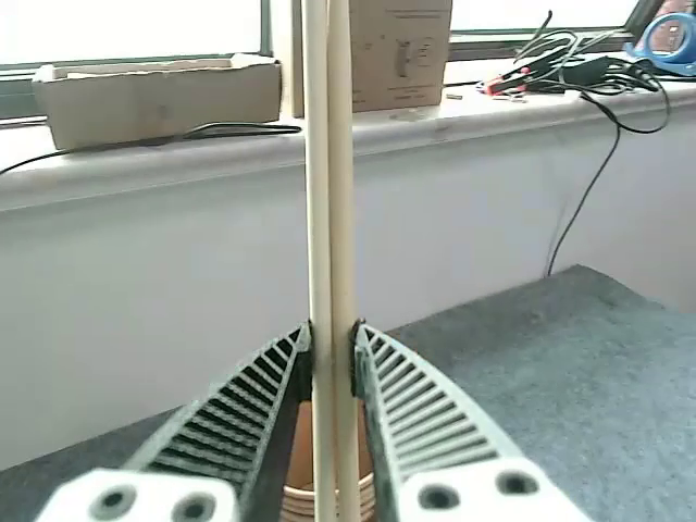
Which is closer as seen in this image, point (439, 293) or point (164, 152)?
point (164, 152)

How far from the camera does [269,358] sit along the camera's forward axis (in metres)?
0.120

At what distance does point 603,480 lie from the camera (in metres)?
0.415

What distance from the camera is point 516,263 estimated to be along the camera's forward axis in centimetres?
70.3

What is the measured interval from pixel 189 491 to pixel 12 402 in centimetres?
44.2

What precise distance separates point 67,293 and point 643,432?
530mm

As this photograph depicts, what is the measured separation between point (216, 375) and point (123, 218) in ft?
0.634

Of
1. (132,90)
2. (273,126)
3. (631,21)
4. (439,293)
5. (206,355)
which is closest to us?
(132,90)

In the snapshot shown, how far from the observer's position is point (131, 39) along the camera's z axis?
591mm

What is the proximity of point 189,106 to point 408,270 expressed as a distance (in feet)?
1.040

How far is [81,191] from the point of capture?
1.220ft

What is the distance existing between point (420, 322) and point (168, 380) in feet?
1.029

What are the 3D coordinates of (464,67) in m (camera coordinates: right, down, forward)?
(0.186, -0.305, 0.779)

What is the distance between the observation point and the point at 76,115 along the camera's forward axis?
1.193ft

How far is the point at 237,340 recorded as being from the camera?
51.3 cm

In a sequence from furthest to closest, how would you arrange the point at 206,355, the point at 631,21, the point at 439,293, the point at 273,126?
the point at 631,21 > the point at 439,293 > the point at 206,355 > the point at 273,126

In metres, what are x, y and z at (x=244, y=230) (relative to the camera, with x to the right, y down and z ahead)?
(-0.099, -0.030, 0.473)

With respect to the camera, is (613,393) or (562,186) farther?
(562,186)

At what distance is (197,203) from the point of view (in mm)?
441

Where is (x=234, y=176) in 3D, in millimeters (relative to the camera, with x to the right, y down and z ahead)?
(-103, -77, 449)

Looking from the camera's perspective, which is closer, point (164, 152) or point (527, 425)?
point (164, 152)

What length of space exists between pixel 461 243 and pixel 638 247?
0.424 metres

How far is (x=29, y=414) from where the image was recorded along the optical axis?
430 mm
